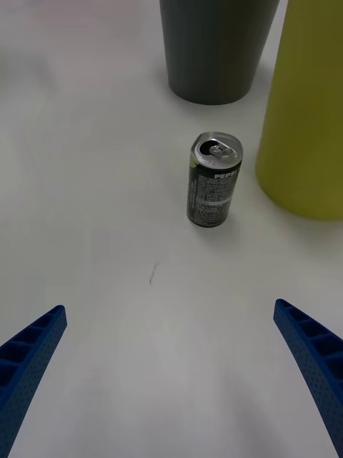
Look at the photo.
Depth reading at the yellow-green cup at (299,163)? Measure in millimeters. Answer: 298 millimeters
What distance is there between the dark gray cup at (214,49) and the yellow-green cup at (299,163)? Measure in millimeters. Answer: 235 millimeters
